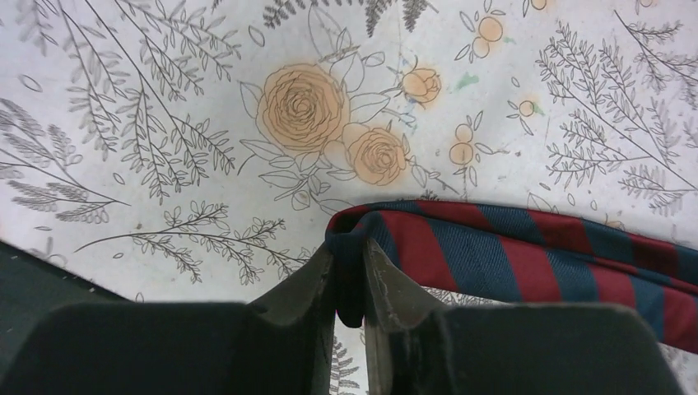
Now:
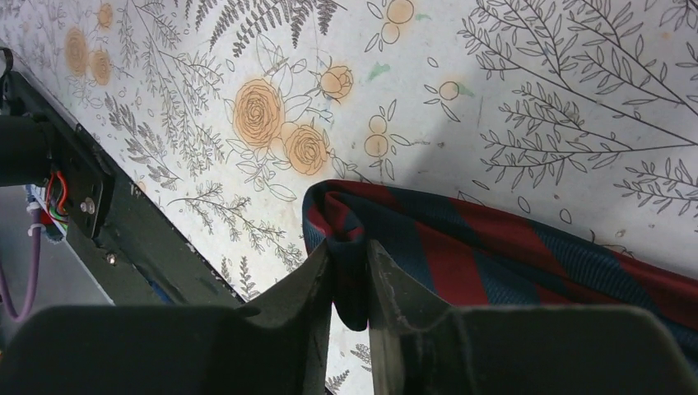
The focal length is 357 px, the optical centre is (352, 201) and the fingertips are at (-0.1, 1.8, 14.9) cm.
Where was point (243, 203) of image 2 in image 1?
[269, 229]
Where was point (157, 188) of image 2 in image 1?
[44, 224]
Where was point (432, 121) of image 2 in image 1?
[512, 133]
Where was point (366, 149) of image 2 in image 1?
[451, 157]
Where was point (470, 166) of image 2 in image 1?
[538, 172]
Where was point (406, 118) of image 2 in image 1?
[490, 128]
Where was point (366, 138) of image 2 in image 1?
[452, 146]
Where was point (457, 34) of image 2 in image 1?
[535, 63]
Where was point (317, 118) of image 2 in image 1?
[395, 121]
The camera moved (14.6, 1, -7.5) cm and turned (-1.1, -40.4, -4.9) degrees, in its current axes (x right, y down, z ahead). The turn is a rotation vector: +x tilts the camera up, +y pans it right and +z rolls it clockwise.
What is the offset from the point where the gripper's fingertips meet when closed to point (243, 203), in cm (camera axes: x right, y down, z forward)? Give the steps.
In image 1: (269, 229)
Lens distortion: small
Corrected for the turn = (269, 229) rotated by (1.1, 40.4, 4.9) degrees = (534, 228)
Disparity in x = 534 − 243 = 291 px
Pixels from centre = 534 − 352 = 182 px
Depth = (focal length × move right − pixels from centre × move ahead) ÷ disparity = (357 × 14.6 − 182 × (-7.5)) ÷ 291 = (5212.2 − (-1365)) ÷ 291 = 6577.2 ÷ 291 = 22.6 cm
Right of the camera = (x − centre x) × depth ÷ focal length = (243 − 352) × 22.6 ÷ 357 = -6.9 cm
Down from the camera = (y − centre y) × depth ÷ focal length = (203 − 201) × 22.6 ÷ 357 = 0.1 cm
From the fingertips = (right, down, depth) − fingertips = (-6.9, 0.1, 22.6) − (-0.1, 1.8, 14.9) = (-6.8, -1.7, 7.7) cm
If I closed now, would that point be between the fingertips? no
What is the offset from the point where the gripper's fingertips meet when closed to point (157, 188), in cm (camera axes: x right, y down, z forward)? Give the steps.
In image 1: (44, 224)
Lens distortion: small
Corrected for the turn = (44, 224) rotated by (1.1, 40.4, 4.9) degrees = (349, 202)
Disparity in x = 349 − 157 = 192 px
Pixels from centre = 349 − 352 = -3 px
Depth = (focal length × move right − pixels from centre × move ahead) ÷ disparity = (357 × 14.6 − (-3) × (-7.5)) ÷ 192 = (5212.2 − 22.5) ÷ 192 = 5189.7 ÷ 192 = 27.0 cm
Right of the camera ≈ -14.9 cm
Down from the camera ≈ -1.0 cm
From the fingertips = (right, down, depth) − fingertips = (-14.9, -1.0, 27.0) − (-0.1, 1.8, 14.9) = (-14.8, -2.8, 12.1) cm
If I closed now, would that point be between the fingertips? no
